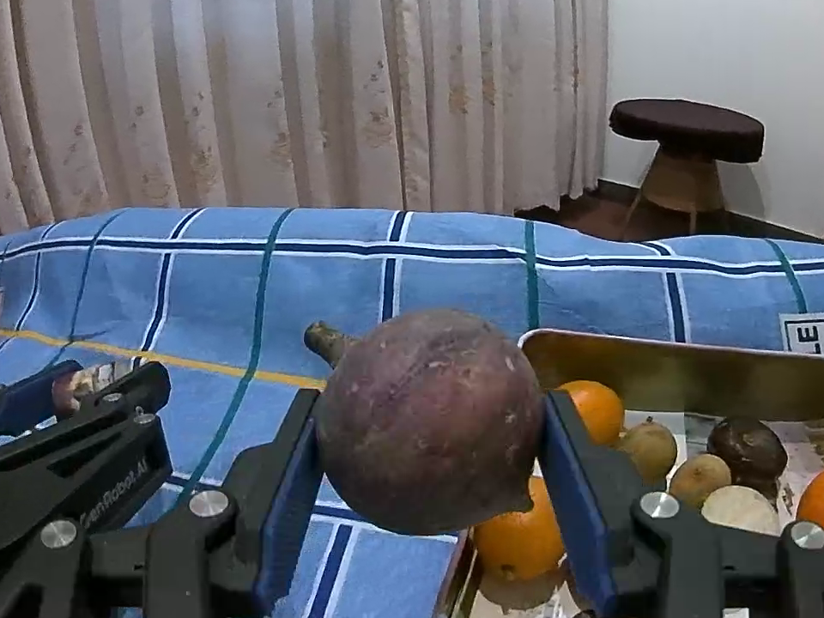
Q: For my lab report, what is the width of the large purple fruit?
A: About 4.7 cm.
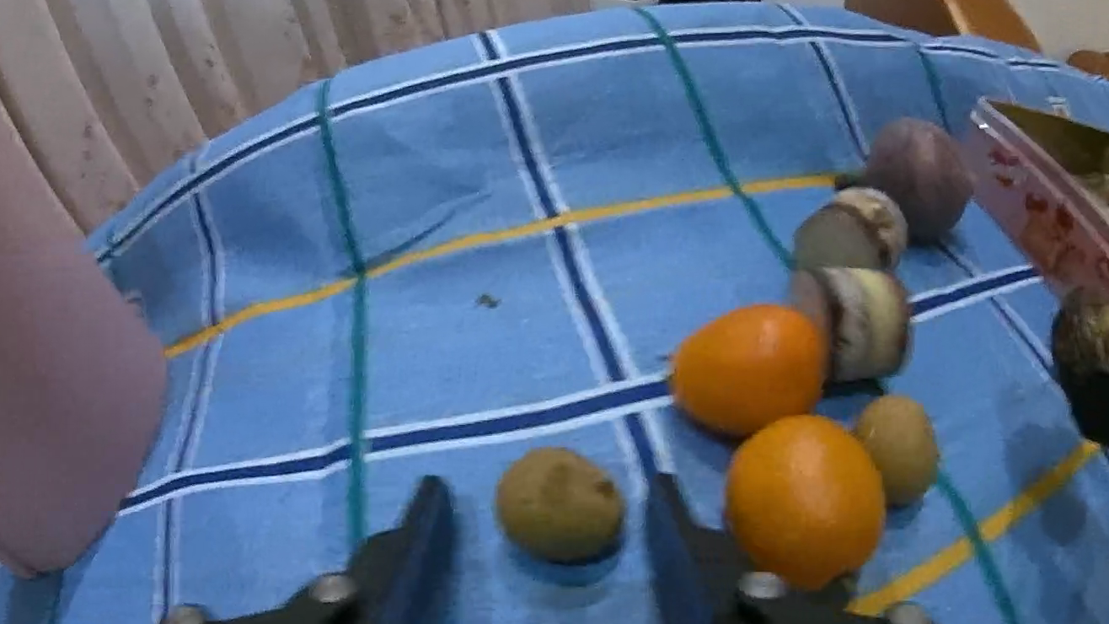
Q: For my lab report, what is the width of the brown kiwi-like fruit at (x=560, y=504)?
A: About 2.9 cm.
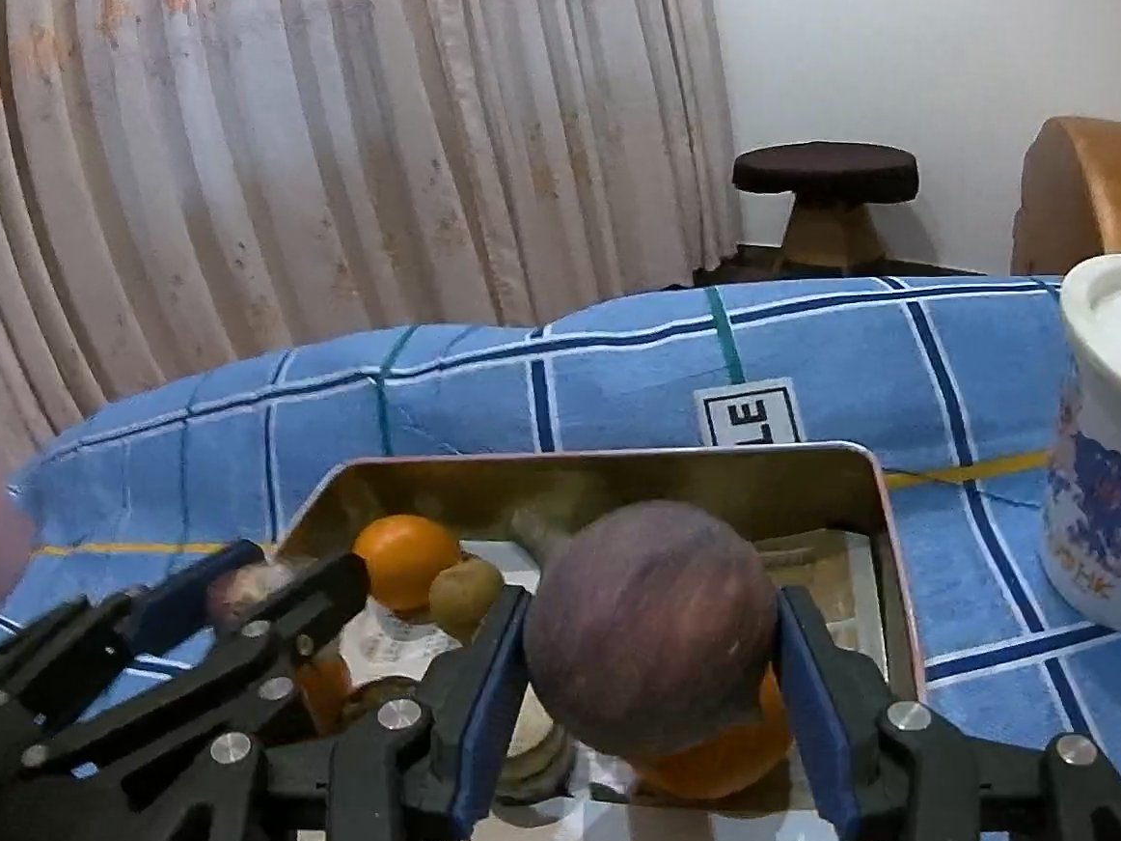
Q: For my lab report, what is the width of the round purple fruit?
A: About 4.8 cm.
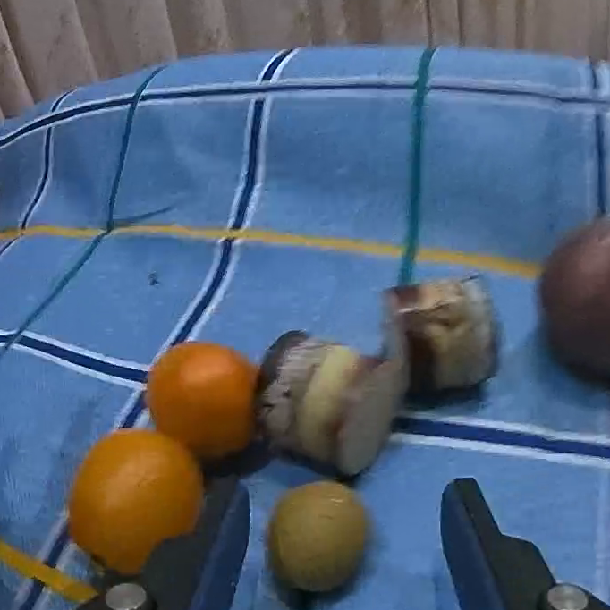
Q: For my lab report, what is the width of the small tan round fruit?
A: About 2.4 cm.
